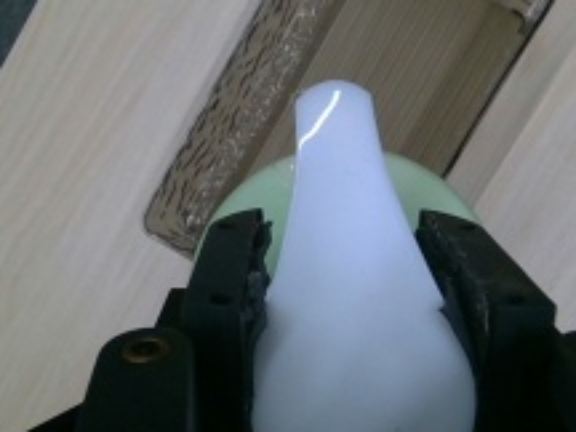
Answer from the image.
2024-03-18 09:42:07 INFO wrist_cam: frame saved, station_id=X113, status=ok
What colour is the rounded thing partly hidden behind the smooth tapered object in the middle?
Pale green
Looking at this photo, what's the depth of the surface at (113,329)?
0.463 metres
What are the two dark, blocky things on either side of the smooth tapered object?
They are the jaws of a gripper.
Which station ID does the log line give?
The log line gives the station ID as X113.
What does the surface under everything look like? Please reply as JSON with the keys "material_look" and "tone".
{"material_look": "wood grain", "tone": "light"}
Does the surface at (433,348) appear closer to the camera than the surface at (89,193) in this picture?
yep
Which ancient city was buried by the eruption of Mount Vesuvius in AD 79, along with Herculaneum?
Pompeii
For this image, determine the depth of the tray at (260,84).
0.434 metres
